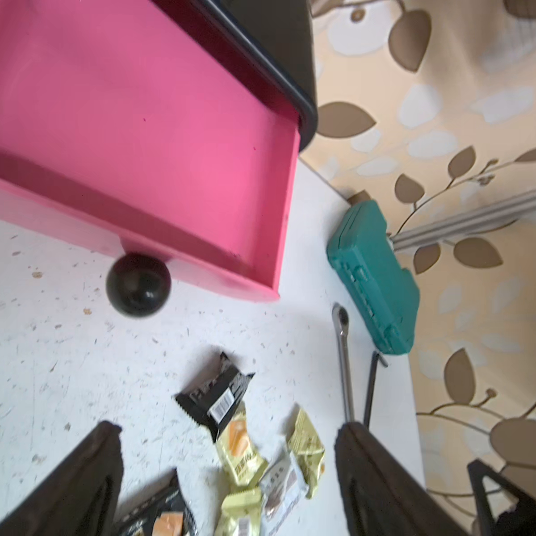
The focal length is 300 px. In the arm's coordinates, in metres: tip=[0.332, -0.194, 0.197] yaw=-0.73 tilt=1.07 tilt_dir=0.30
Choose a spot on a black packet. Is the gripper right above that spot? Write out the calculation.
Black packet: at (210, 404)
Spot straight below the gripper: (62, 414)
Error right in the picture ≈ 0.115 m
Error up in the picture ≈ 0.004 m
Picture right, in the arm's axes = (cos(yaw), sin(yaw)) = (cos(-0.73), sin(-0.73)) = (0.745, -0.667)
Picture up, in the arm's axes = (-sin(yaw), cos(yaw)) = (0.667, 0.745)
Move = error right × picture right + error up × picture up = 0.115 × (0.745, -0.667) + 0.004 × (0.667, 0.745) = (0.088, -0.074) m
Target = tip + move = (0.332, -0.194) + (0.088, -0.074) = (0.420, -0.268) m
Distance to move = √(0.088² + (-0.074)²) = 0.115 m
Lined up (within 0.02 m)? 0.115 ≥ 0.02, so no
